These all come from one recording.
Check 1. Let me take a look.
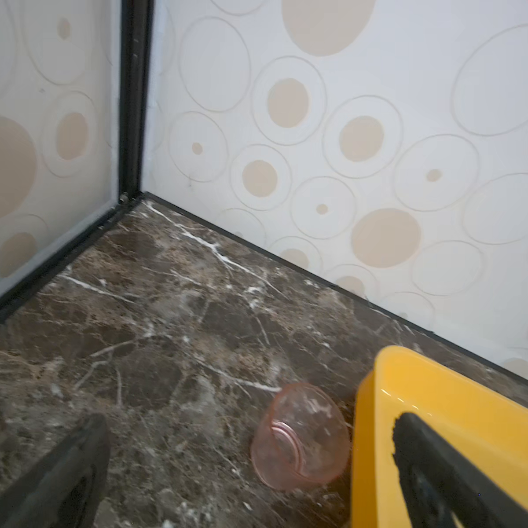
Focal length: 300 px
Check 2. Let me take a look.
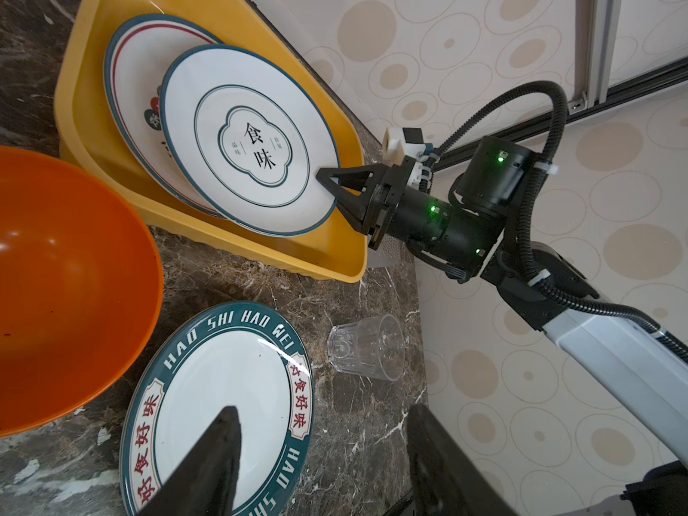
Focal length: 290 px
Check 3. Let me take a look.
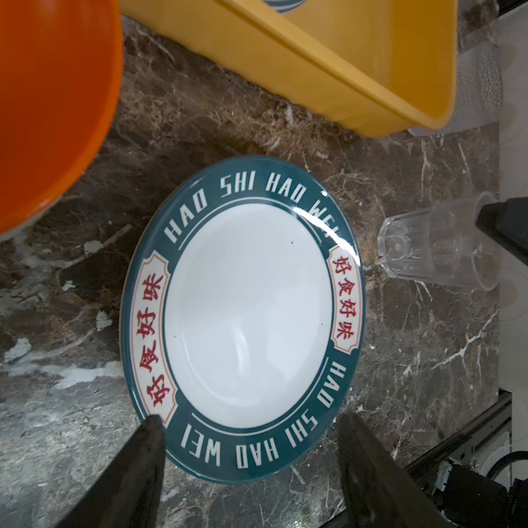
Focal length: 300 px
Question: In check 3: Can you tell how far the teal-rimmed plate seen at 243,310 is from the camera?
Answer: 8.1 inches

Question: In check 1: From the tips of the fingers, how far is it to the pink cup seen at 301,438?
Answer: 9.9 inches

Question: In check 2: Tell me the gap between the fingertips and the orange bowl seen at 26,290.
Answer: 7.0 inches

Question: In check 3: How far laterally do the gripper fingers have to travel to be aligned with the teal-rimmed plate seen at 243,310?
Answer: Left by 0.1 inches

